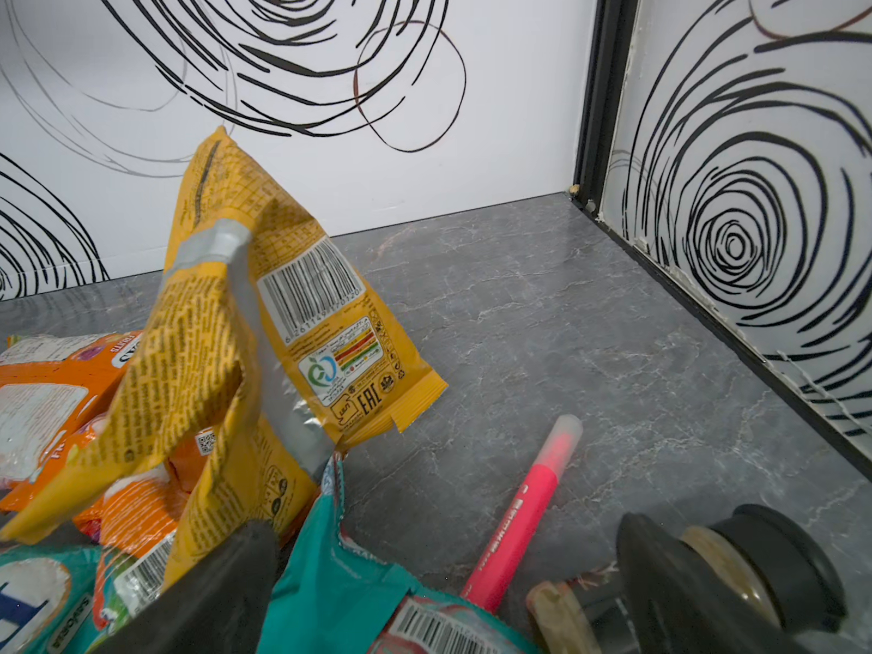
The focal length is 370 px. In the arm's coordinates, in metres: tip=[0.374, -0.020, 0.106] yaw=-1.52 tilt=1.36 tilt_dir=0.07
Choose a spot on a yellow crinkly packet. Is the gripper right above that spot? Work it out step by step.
Yellow crinkly packet: pixel (276, 352)
Going straight down, the gripper lands at: (458, 615)
Gap right in the image: about -0.065 m
Gap up in the image: about 0.064 m
Image right, in the arm's axes = (cos(yaw), sin(yaw)) = (cos(-1.52), sin(-1.52)) = (0.051, -0.999)
Image up, in the arm's axes = (-sin(yaw), cos(yaw)) = (0.999, 0.051)
Move = gap right * image right + gap up * image up = -0.065 * (0.051, -0.999) + 0.064 * (0.999, 0.051) = (0.061, 0.068) m
Target = tip + move = (0.374, -0.020) + (0.061, 0.068) = (0.435, 0.048) m
Length of the move = sqrt(0.061^2 + 0.068^2) = 0.091 m
Lined up (within 0.02 m)? 0.091 >= 0.02, so no
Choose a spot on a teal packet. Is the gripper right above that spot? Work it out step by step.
Teal packet: pixel (349, 603)
Going straight down, the gripper lands at: (458, 615)
Gap right in the image: about -0.038 m
Gap up in the image: about 0.002 m
Image right, in the arm's axes = (cos(yaw), sin(yaw)) = (cos(-1.52), sin(-1.52)) = (0.051, -0.999)
Image up, in the arm's axes = (-sin(yaw), cos(yaw)) = (0.999, 0.051)
Move = gap right * image right + gap up * image up = -0.038 * (0.051, -0.999) + 0.002 * (0.999, 0.051) = (0.000, 0.038) m
Target = tip + move = (0.374, -0.020) + (0.000, 0.038) = (0.374, 0.018) m
Length of the move = sqrt(0.000^2 + 0.038^2) = 0.038 m
Lined up (within 0.02 m)? 0.038 >= 0.02, so no
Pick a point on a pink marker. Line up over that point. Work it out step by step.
Pink marker: pixel (501, 557)
Going straight down, the gripper lands at: (458, 615)
Gap right in the image: about 0.020 m
Gap up in the image: about 0.026 m
Image right, in the arm's axes = (cos(yaw), sin(yaw)) = (cos(-1.52), sin(-1.52)) = (0.051, -0.999)
Image up, in the arm's axes = (-sin(yaw), cos(yaw)) = (0.999, 0.051)
Move = gap right * image right + gap up * image up = 0.020 * (0.051, -0.999) + 0.026 * (0.999, 0.051) = (0.027, -0.019) m
Target = tip + move = (0.374, -0.020) + (0.027, -0.019) = (0.401, -0.039) m
Length of the move = sqrt(0.027^2 + (-0.019)^2) = 0.033 m
Lined up to begin with (within 0.02 m)? 0.033 >= 0.02, so no
